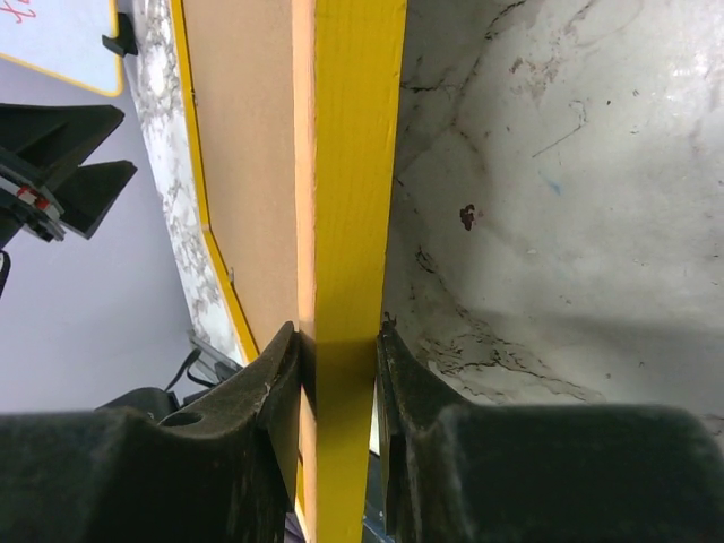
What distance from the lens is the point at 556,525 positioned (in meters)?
0.029

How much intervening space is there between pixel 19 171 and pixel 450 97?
277 millimetres

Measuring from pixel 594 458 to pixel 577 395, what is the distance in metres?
0.124

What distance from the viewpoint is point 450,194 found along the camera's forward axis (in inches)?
6.57

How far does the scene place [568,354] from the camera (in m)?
0.141

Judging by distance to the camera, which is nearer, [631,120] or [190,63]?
[631,120]

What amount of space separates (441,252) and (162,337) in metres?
0.706

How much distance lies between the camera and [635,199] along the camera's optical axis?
0.370 feet

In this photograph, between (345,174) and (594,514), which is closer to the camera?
(594,514)

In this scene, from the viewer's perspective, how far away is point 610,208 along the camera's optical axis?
0.389ft

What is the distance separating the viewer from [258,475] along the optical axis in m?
0.080

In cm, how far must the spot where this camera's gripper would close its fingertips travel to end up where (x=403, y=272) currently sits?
6.3

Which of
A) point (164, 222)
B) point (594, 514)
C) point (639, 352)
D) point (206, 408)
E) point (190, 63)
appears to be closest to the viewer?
point (594, 514)

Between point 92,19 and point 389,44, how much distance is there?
60.9cm

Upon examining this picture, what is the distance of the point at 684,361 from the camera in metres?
0.112

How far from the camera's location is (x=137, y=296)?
2.419 ft

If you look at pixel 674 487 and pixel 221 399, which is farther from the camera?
pixel 221 399

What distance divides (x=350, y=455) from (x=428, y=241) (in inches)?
3.49

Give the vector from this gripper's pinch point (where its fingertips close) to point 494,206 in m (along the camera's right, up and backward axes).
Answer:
(0.050, 0.043, -0.002)

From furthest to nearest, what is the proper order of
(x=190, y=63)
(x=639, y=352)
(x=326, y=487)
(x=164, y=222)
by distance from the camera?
(x=164, y=222)
(x=190, y=63)
(x=326, y=487)
(x=639, y=352)

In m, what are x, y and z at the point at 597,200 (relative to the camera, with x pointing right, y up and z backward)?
(0.064, 0.020, -0.121)

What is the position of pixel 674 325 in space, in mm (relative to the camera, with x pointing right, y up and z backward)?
(79, -13, -112)

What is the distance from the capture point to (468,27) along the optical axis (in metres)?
0.142

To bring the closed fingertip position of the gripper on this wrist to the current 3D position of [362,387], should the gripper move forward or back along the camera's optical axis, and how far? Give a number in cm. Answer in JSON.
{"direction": "back", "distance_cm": 1.8}

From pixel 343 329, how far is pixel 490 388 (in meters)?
0.083

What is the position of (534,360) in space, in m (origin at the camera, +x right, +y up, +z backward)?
(0.058, -0.030, -0.153)

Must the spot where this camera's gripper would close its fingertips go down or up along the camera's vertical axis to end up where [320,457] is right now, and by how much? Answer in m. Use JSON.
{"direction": "down", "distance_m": 0.038}
